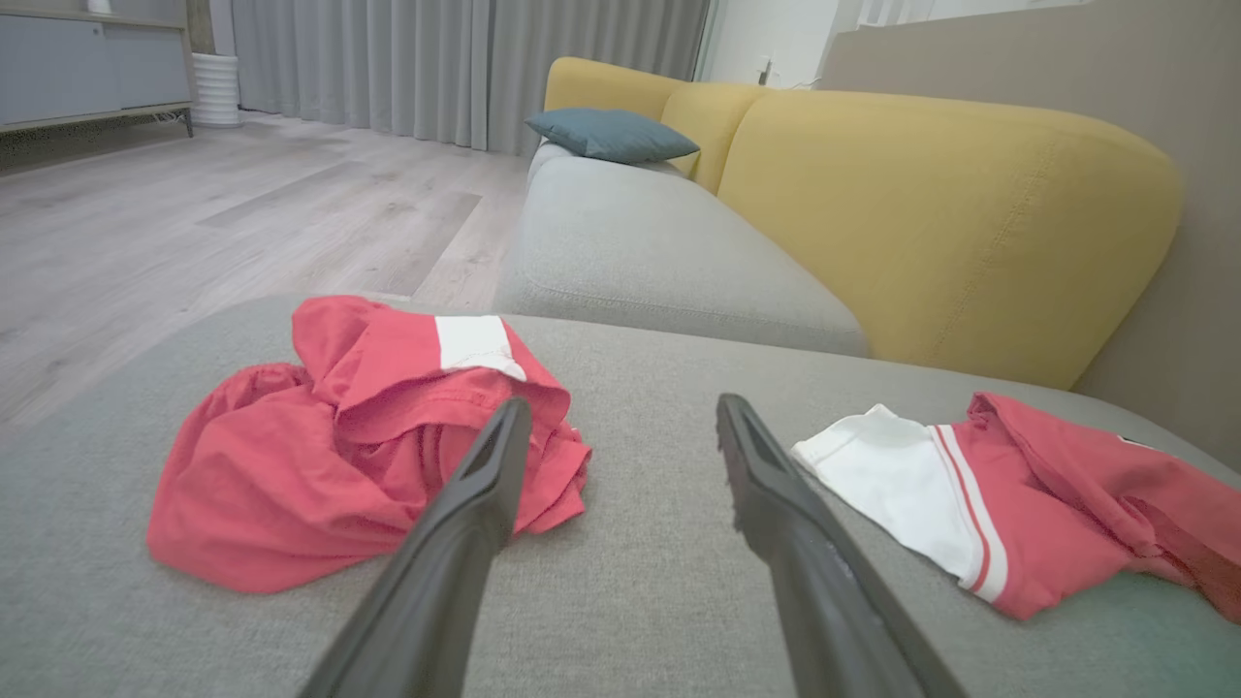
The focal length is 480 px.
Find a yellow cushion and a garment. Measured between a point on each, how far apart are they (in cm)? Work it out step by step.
Yellow cushion: pixel (975, 216), depth ≈ 61.3 cm
Garment: pixel (321, 447), depth ≈ 19.6 cm
Difference in the image plane ≈ 64.0 cm
Depth difference = 61.3 - 19.6 = 41.7 cm
Total distance = √(difference in the image plane² + depth difference²) = √(64.0² + 41.7²) = 76.4 cm
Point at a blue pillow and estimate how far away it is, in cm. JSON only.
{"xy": [605, 134], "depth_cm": 156.9}
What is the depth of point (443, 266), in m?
1.456
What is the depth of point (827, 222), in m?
0.937
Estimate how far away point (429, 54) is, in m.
3.081
